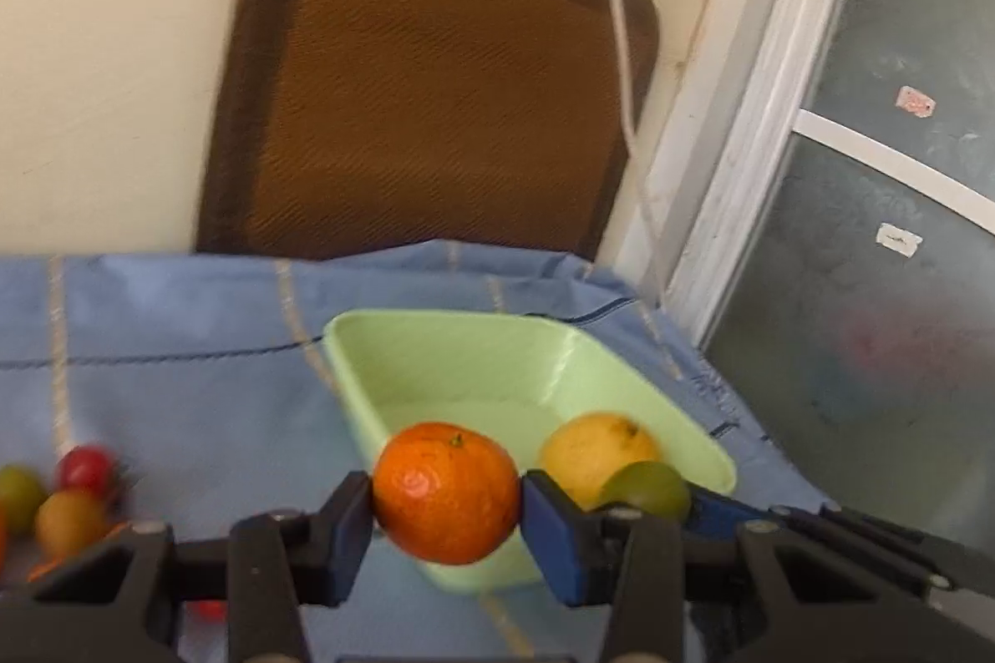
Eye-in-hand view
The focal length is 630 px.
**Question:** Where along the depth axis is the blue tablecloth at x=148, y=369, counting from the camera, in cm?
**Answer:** 32.1 cm.

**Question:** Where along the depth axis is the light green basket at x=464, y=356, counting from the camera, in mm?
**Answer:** 365 mm.

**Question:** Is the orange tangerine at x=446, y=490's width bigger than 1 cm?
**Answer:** Yes.

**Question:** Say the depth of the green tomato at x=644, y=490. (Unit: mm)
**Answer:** 184 mm.

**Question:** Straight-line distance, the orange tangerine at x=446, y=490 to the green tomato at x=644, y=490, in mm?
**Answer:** 79 mm.

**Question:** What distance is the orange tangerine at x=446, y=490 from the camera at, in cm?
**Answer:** 13.4 cm.

